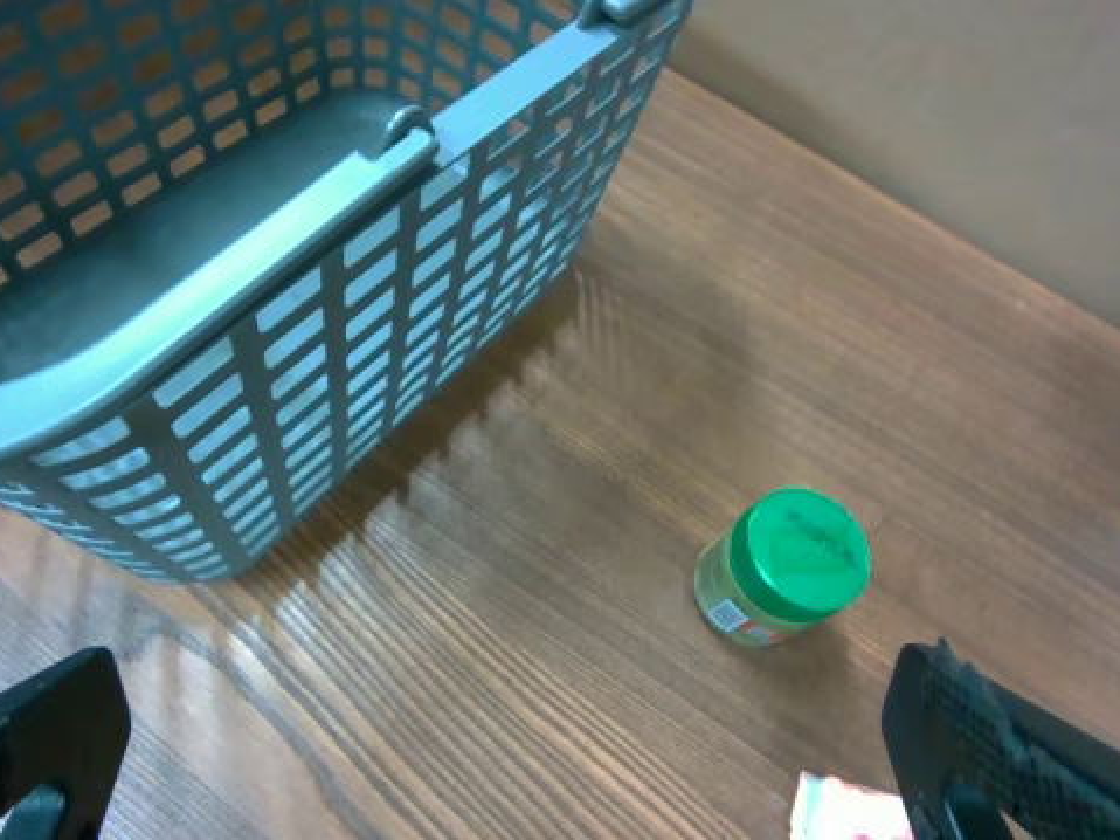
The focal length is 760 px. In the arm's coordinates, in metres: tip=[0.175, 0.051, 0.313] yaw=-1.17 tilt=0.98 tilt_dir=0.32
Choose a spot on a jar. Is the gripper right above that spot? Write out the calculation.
Jar: at (784, 569)
Spot straight below the gripper: (421, 806)
Gap right in the image ≈ 0.169 m
Gap up in the image ≈ 0.104 m
Image right, in the arm's axes = (cos(yaw), sin(yaw)) = (cos(-1.17), sin(-1.17)) = (0.390, -0.921)
Image up, in the arm's axes = (-sin(yaw), cos(yaw)) = (0.921, 0.390)
Move = gap right × image right + gap up × image up = 0.169 × (0.390, -0.921) + 0.104 × (0.921, 0.390) = (0.162, -0.115) m
Goal = tip + move = (0.175, 0.051) + (0.162, -0.115) = (0.337, -0.064) m
Distance to move = √(0.162² + (-0.115)²) = 0.199 m
Lined up (within 0.02 m)? 0.199 ≥ 0.02, so no
